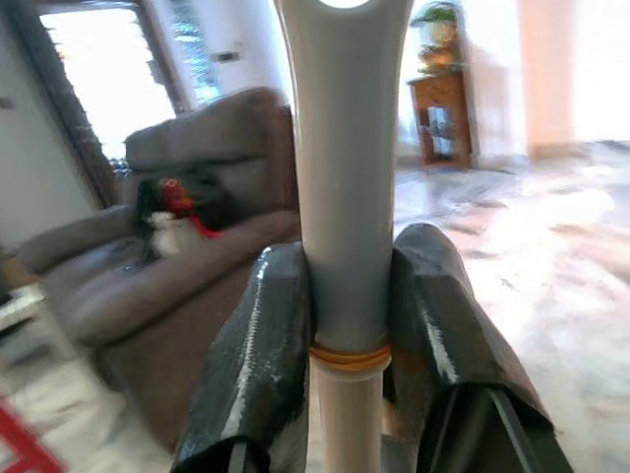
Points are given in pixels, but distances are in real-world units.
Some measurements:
1. The spot at (x=346, y=53) to the spot at (x=101, y=335), how far? A rough figure will do.
I get 97 cm.
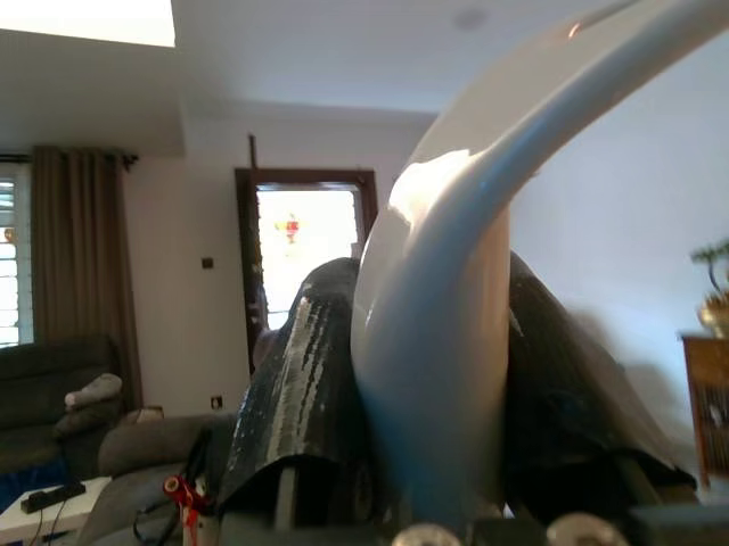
2. The spot at (x=637, y=520) to the spot at (x=504, y=369), how far? A rough figure will do.
I get 4 cm.
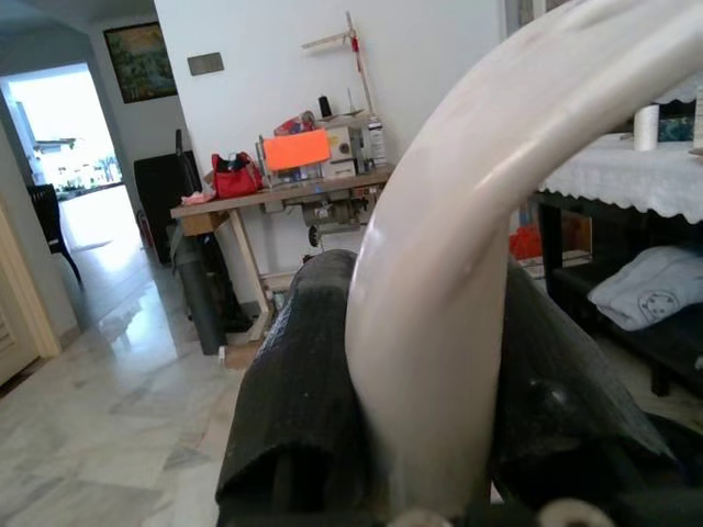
3. The spot at (x=633, y=101) to the spot at (x=488, y=450), how far? A rough figure will do.
I get 6 cm.
